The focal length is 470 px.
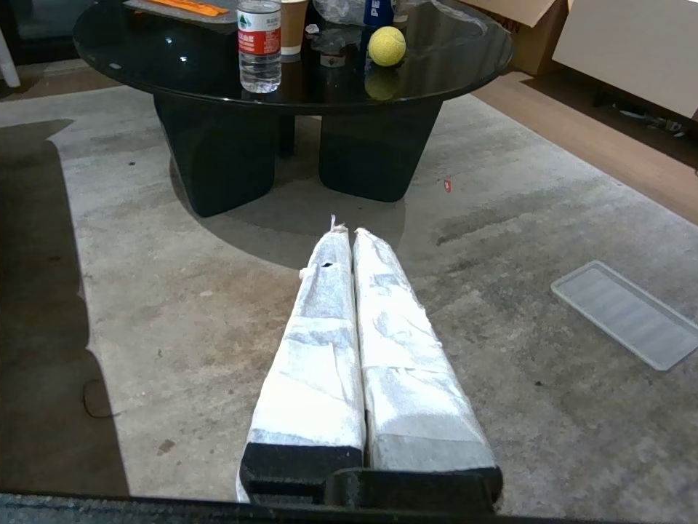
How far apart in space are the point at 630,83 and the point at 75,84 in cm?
204.6

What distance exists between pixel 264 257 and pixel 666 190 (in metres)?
1.244

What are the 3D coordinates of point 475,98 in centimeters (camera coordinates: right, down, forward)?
(48.2, -63.1, 188.2)

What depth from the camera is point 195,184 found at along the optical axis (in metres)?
1.095

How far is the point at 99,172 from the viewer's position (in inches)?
50.95

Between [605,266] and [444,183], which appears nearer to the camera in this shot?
[605,266]

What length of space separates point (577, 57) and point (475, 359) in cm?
152.2

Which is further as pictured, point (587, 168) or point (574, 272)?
point (587, 168)

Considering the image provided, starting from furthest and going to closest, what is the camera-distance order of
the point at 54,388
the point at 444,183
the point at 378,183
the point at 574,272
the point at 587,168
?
the point at 587,168, the point at 444,183, the point at 378,183, the point at 574,272, the point at 54,388

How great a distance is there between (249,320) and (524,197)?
0.883m

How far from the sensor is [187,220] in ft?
3.839

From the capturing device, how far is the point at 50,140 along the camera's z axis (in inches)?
55.02

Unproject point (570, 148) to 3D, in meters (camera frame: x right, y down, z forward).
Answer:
(0.743, -0.384, 1.669)

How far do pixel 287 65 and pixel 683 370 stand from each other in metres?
0.960

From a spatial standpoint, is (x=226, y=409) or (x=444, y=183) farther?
(x=444, y=183)

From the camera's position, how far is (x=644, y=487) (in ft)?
2.589

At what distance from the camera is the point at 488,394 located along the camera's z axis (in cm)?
88.6

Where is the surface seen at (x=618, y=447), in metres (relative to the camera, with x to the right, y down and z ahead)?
(0.455, 0.317, 0.836)

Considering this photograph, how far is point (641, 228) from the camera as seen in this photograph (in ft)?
4.372

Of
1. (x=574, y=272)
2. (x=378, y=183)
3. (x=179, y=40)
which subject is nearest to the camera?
(x=179, y=40)

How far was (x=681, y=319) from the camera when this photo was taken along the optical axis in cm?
108.0

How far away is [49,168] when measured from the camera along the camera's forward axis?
128.3 cm

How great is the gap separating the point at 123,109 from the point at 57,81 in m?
0.407
